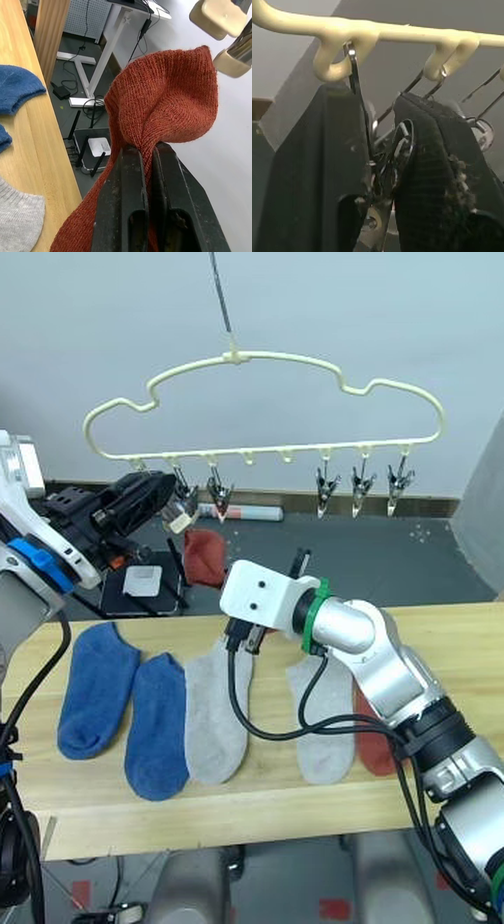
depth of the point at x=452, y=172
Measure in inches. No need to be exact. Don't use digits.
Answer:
three inches
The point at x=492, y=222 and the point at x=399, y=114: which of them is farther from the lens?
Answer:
the point at x=399, y=114
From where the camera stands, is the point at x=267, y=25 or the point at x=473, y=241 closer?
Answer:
the point at x=473, y=241
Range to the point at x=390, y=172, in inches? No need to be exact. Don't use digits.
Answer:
three inches
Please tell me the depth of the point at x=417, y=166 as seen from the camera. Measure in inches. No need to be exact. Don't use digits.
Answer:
three inches
